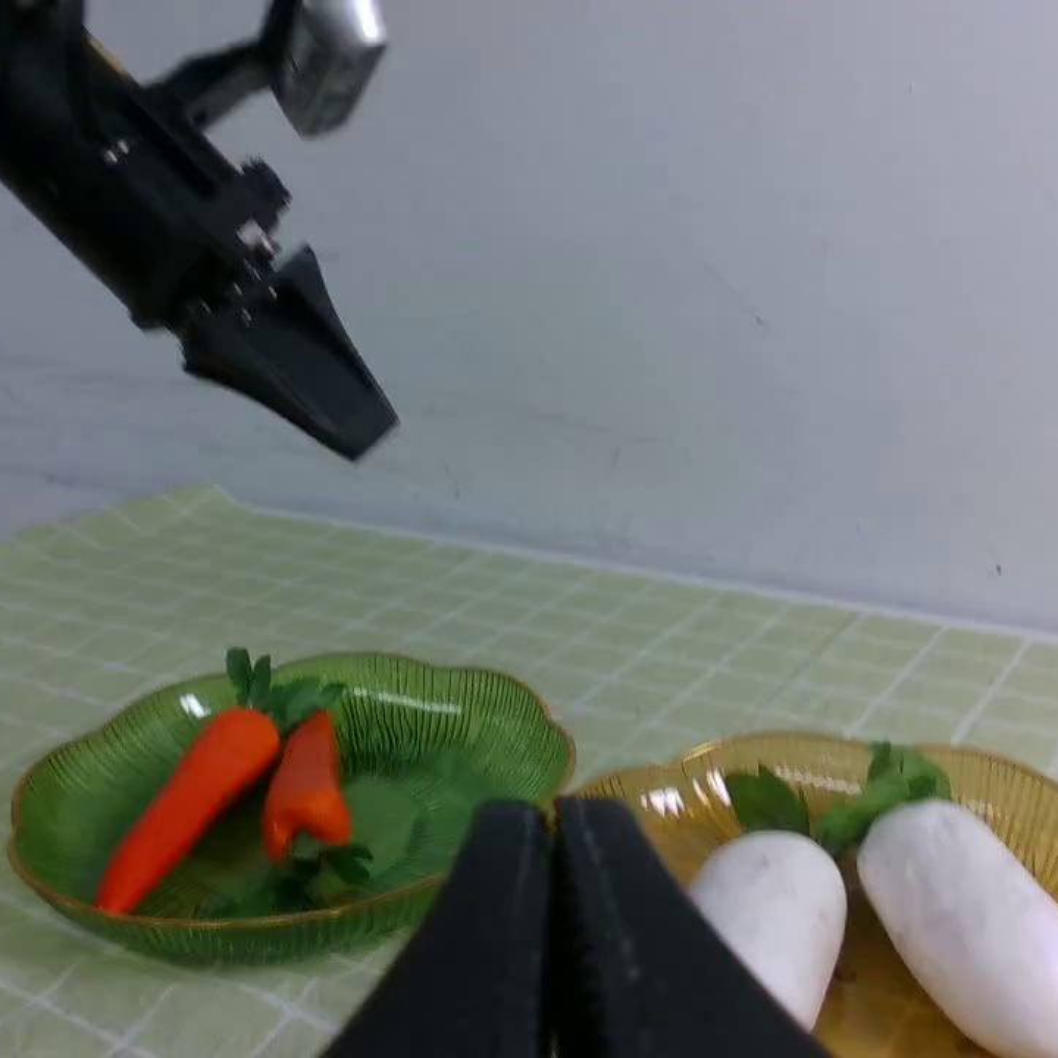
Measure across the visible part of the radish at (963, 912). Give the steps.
Physical size: about 5.5 cm
Opposite edges: (906, 963), (1020, 862)
Size in pixels = sqrt((1020 - 906)^2 + (963 - 862)^2) = 152 px
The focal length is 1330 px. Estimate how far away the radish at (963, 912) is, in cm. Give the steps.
Depth = focal length * physical size / size in pixels = 1330 * 5.5 / 152 = 48.1 cm
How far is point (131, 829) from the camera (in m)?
0.631
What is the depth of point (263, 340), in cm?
45.0
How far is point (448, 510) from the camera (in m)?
1.028
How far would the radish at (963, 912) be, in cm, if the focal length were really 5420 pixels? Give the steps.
Depth = focal length * physical size / size in pixels = 5420 * 5.5 / 152 = 196.1 cm
